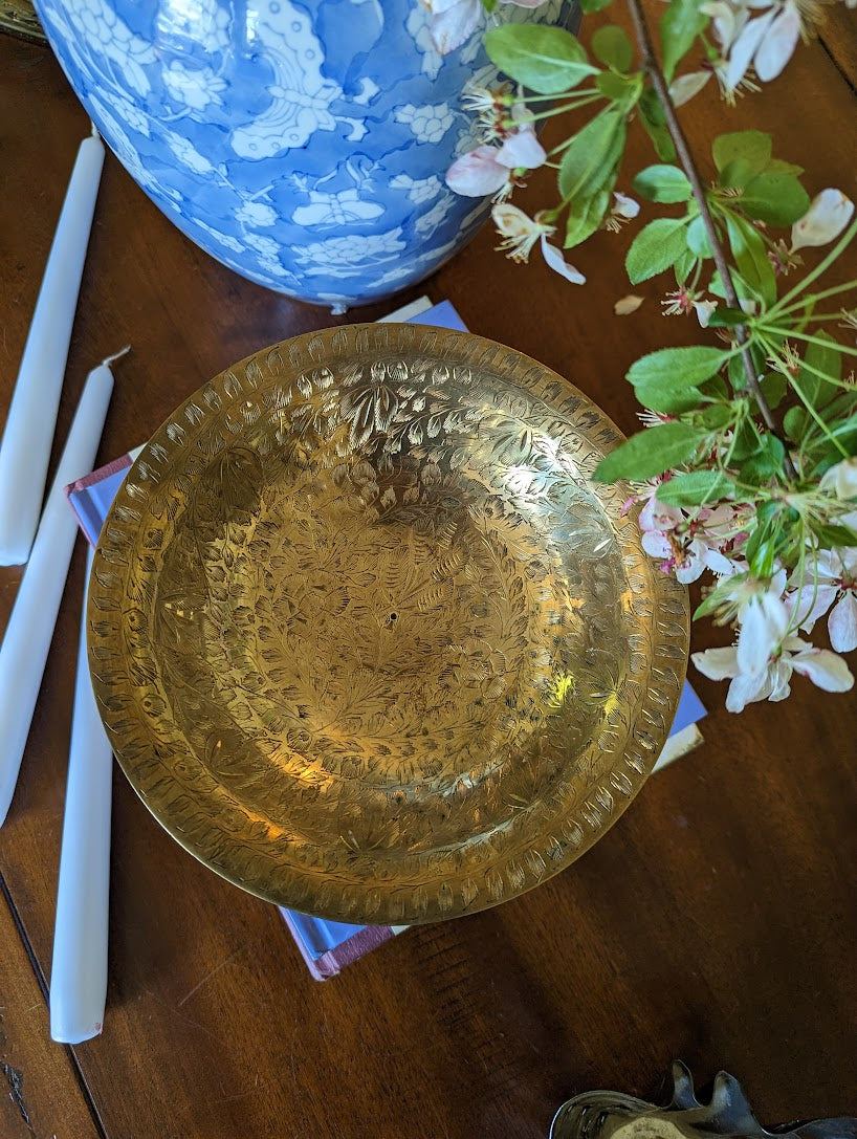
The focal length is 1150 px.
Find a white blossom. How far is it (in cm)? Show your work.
Pixel: (774, 672)
Edges: (703, 675), (849, 670)
Size in pixels = sqrt((849 - 703)**2 + (675 - 670)**2) = 146 px
Real size ~ 4.7 cm
Depth = focal length * real size / size in pixels = 1150 * 4.7 / 146 = 37.0 cm
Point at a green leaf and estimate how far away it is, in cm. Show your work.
Pixel: (649, 453)
Edges: (595, 475), (699, 433)
Size in pixels = sqrt((699 - 595)**2 + (475 - 433)**2) = 112 px
Real size ~ 3.4 cm
Depth = focal length * real size / size in pixels = 1150 * 3.4 / 112 = 34.9 cm
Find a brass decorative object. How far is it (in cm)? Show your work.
Pixel: (385, 626)
Edges: (271, 348), (495, 903)
Size in pixels = sqrt((495 - 271)**2 + (903 - 348)**2) = 598 px
Real size ~ 25.4 cm
Depth = focal length * real size / size in pixels = 1150 * 25.4 / 598 = 48.8 cm
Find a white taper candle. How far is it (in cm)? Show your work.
Pixel: (84, 869)
Edges: (78, 1044), (91, 551)
Size in pixels = sqrt((91 - 78)**2 + (1044 - 551)**2) = 493 px
Real size ~ 21.7 cm
Depth = focal length * real size / size in pixels = 1150 * 21.7 / 493 = 50.6 cm
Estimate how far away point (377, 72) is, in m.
0.35
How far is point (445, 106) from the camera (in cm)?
36.9
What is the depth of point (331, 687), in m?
0.49
